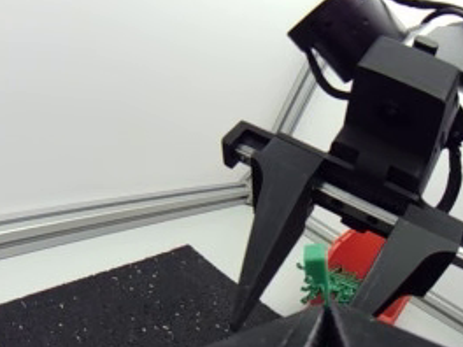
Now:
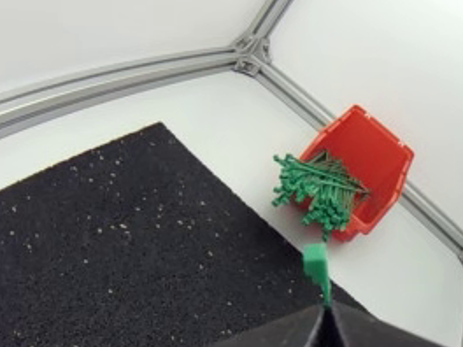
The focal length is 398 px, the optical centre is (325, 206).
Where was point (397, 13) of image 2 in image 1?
hidden
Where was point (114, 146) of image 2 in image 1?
[149, 262]
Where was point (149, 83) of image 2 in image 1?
[173, 212]
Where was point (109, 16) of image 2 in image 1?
[136, 148]
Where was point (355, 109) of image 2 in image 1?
hidden
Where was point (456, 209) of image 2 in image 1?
out of view
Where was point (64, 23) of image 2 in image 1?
[98, 150]
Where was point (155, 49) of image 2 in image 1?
[175, 183]
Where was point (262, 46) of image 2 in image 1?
hidden
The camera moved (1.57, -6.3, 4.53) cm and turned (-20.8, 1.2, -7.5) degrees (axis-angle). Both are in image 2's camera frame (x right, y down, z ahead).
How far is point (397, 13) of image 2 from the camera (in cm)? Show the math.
In image 1: hidden, so can't triangulate
Depth ≈ 71.5 cm
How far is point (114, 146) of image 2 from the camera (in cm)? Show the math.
In image 1: (149, 262)
Lens distortion: too large to triangulate
Depth ≈ 44.8 cm
